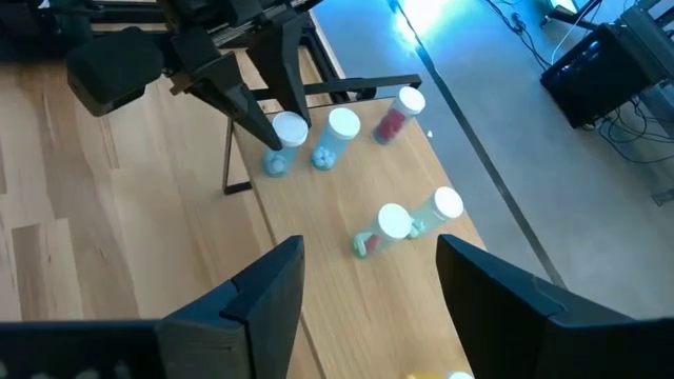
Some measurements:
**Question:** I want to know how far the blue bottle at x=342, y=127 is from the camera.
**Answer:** Looks like 27 cm.

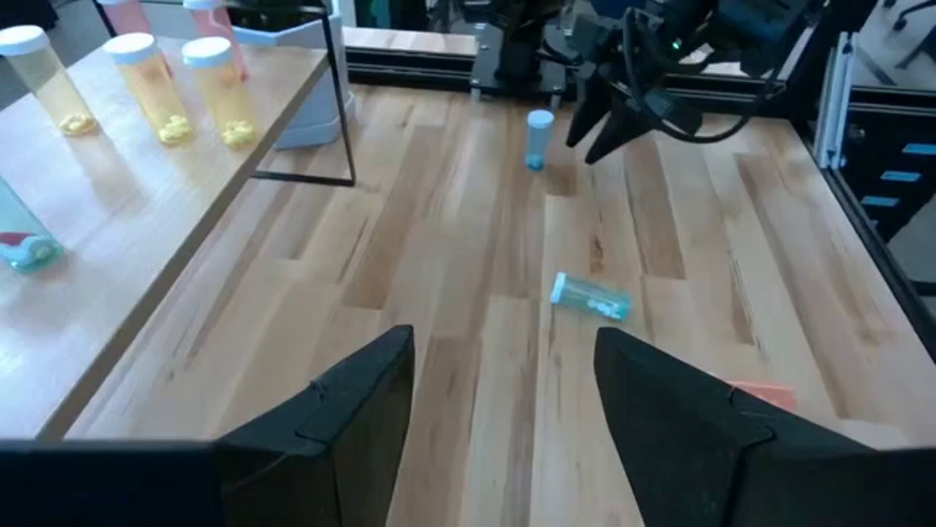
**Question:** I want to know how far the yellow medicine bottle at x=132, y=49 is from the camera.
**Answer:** Looks like 27 cm.

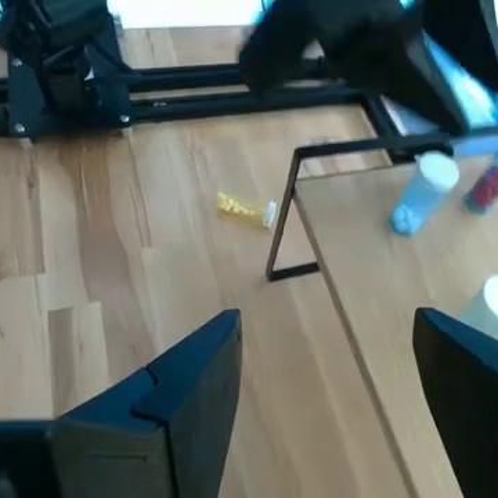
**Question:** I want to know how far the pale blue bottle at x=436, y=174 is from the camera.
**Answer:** Looks like 28 cm.

